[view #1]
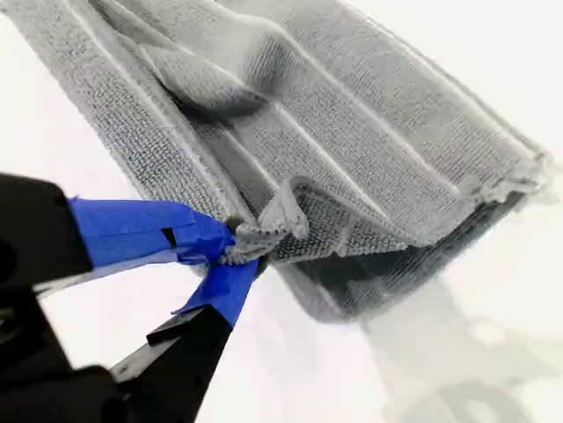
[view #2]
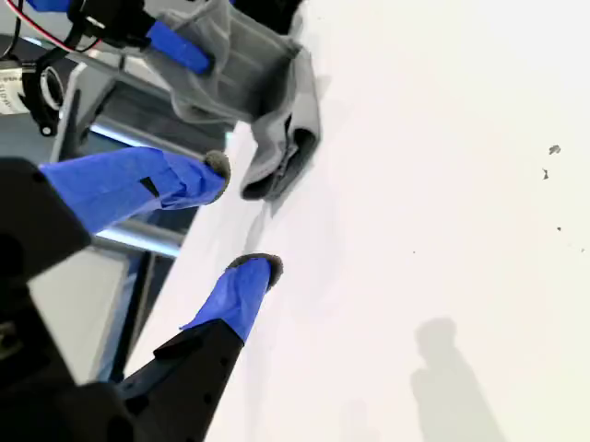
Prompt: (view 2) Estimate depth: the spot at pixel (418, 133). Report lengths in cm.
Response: 21.1

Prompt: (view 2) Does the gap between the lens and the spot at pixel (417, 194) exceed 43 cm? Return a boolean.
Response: false

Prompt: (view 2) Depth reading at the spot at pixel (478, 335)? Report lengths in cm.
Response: 14.3

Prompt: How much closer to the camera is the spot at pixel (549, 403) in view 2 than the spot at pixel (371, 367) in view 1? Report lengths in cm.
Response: 8.1

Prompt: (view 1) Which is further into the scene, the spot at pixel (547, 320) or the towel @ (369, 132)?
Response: towel @ (369, 132)

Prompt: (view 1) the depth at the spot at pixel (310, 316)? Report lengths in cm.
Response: 21.8

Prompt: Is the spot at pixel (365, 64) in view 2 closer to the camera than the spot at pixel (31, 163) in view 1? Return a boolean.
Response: true

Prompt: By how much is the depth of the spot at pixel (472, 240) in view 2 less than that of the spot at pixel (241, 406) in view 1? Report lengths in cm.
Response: 10.5

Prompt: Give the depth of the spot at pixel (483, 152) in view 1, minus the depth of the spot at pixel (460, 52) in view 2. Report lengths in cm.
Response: -4.3

